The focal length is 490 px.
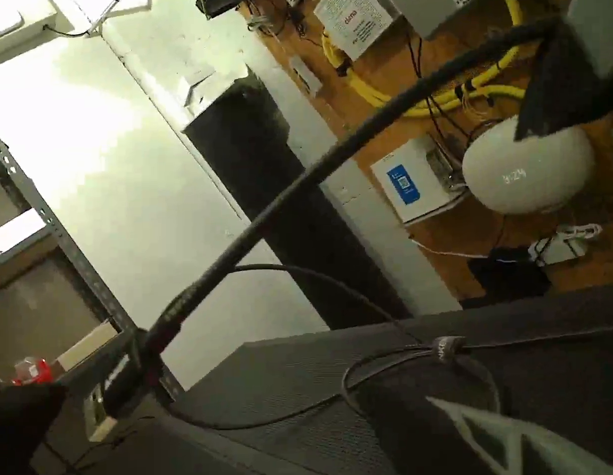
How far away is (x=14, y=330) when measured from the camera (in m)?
1.439

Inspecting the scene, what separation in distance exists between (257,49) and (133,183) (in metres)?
0.659

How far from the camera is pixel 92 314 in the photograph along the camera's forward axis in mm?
1577

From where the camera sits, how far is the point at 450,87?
122.0cm

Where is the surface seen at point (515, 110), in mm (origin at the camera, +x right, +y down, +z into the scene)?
(472, -284, 1141)

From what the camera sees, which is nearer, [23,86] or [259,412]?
[259,412]

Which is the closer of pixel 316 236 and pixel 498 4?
pixel 498 4

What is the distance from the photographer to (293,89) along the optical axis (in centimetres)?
165.2

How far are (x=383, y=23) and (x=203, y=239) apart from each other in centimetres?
101.7

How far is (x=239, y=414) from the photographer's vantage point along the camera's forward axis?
43.4cm

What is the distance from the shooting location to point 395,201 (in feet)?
4.800

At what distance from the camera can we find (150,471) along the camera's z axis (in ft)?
1.397

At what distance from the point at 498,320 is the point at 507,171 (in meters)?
0.847

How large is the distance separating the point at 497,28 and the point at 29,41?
1641 millimetres

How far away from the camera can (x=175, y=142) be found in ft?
6.261

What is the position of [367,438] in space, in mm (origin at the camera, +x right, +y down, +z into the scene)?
(37, 112, 273)
